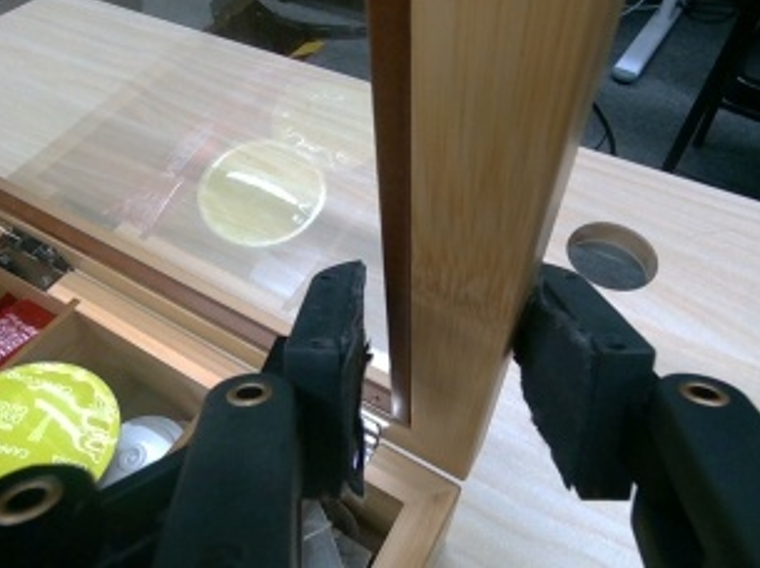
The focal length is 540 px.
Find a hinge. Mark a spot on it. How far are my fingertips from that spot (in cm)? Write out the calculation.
Where the fingertips would meet: at (438, 300), depth ~ 11.2 cm
Hinge: at (28, 257), depth ~ 20.9 cm
Ahead = object depth - fingertip depth = 20.9 - 11.2 = 9.7 cm
Right of the fingertips ~ -15.1 cm
Down from the fingertips ~ -1.1 cm
Distance = sqrt(ahead**2 + right**2 + down**2) = sqrt(9.7**2 + (-15.1)**2 + (-1.1)**2) = 18.0 cm
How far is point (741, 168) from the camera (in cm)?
127.7
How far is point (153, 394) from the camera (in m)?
0.210
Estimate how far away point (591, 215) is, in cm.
32.3
